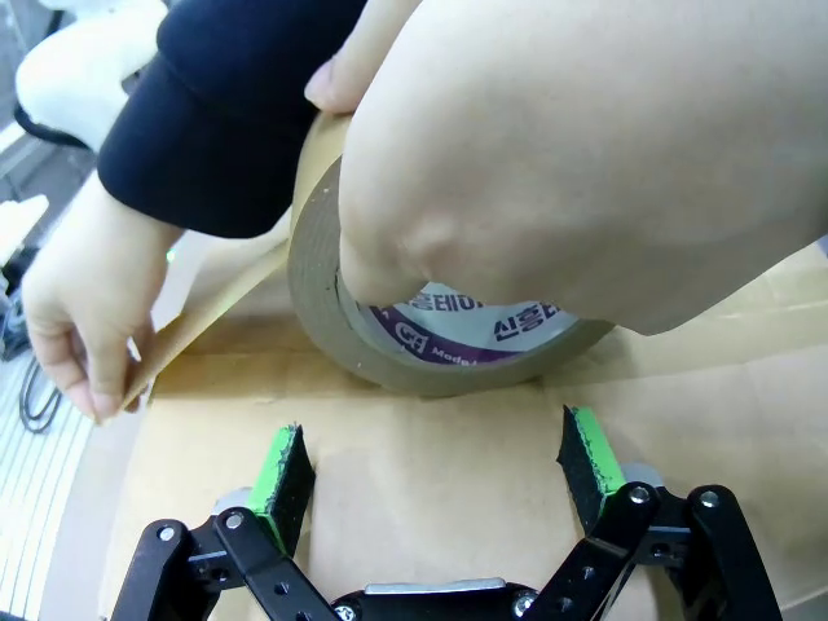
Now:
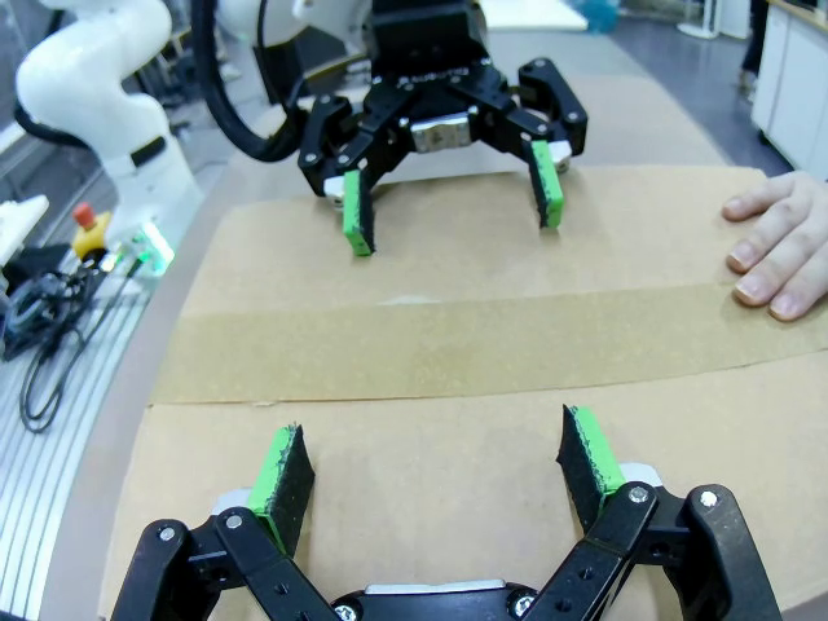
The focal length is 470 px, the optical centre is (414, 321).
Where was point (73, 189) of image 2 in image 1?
[72, 188]
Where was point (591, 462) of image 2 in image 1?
[592, 462]
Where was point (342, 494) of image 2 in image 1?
[343, 493]
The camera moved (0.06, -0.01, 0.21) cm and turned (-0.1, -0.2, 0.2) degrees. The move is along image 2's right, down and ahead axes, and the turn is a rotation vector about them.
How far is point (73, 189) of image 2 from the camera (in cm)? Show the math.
In image 1: (72, 188)
Lens distortion: too large to triangulate
Depth by eye ≈ 275.5 cm
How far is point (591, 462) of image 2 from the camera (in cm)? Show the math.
In image 1: (592, 462)
Lens distortion: too large to triangulate
Depth by eye ≈ 10.7 cm
